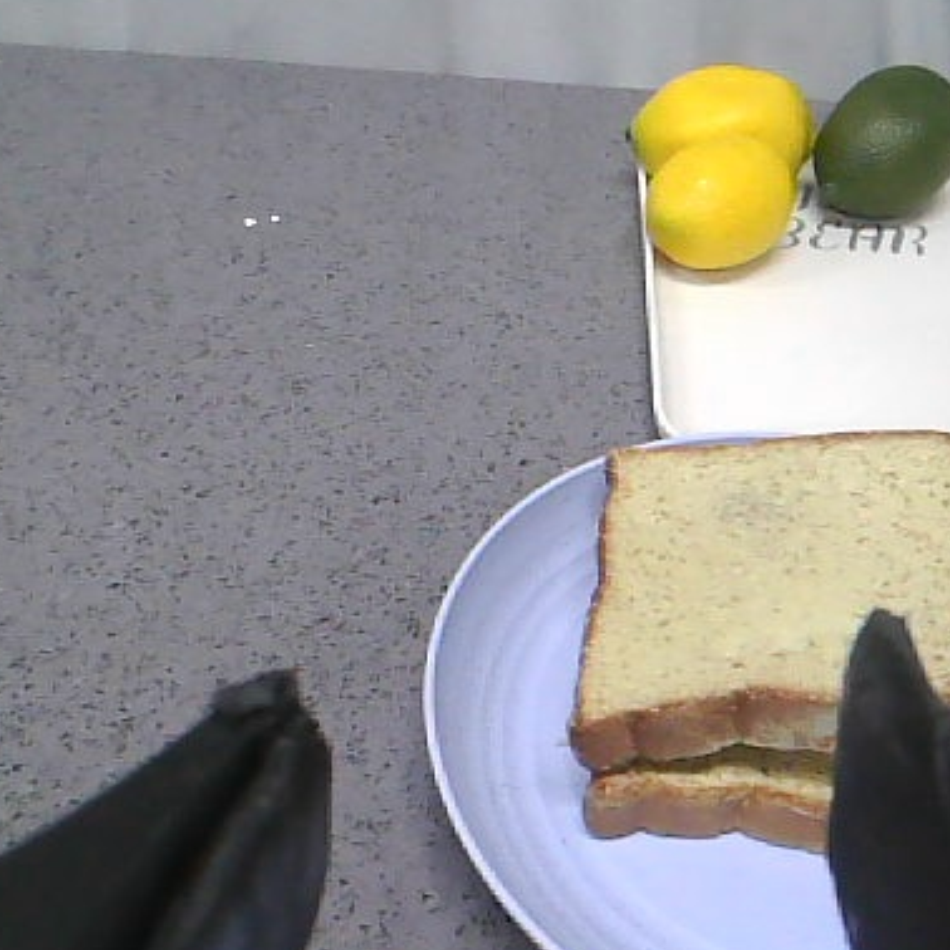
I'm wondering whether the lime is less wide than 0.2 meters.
Yes.
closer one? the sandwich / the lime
The sandwich.
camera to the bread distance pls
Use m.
Approximately 0.344 meters.
